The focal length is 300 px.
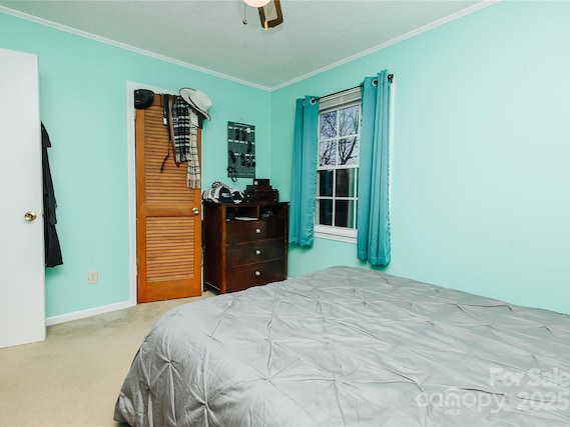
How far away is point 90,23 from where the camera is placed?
2379 mm

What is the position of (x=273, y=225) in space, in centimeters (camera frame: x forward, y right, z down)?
(345, -13, 14)

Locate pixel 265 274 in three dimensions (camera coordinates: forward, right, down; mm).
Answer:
(3429, -220, 689)

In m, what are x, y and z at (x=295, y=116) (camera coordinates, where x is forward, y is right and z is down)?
(3.59, 0.11, -1.14)

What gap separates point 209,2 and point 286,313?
2149 mm

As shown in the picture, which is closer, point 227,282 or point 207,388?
point 207,388

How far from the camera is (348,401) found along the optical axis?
77cm

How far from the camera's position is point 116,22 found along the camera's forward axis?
2.37m

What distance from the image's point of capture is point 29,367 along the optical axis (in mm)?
1831

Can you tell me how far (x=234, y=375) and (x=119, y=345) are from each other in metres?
1.72

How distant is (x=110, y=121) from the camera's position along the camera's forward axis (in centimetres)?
270

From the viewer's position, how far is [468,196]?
2.29m

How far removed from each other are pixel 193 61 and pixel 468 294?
312 cm

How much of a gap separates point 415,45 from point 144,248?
298 centimetres

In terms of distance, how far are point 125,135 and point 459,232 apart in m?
2.96

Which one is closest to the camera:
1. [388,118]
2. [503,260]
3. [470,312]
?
[470,312]

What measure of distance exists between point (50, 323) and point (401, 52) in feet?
12.2

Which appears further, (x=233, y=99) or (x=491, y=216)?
(x=233, y=99)

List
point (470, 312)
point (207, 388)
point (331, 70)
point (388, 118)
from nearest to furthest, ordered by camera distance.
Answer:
point (207, 388)
point (470, 312)
point (388, 118)
point (331, 70)

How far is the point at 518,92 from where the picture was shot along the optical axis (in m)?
2.05

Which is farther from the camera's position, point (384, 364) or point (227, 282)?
point (227, 282)

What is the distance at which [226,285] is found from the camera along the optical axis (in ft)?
10.1

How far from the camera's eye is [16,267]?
207 centimetres
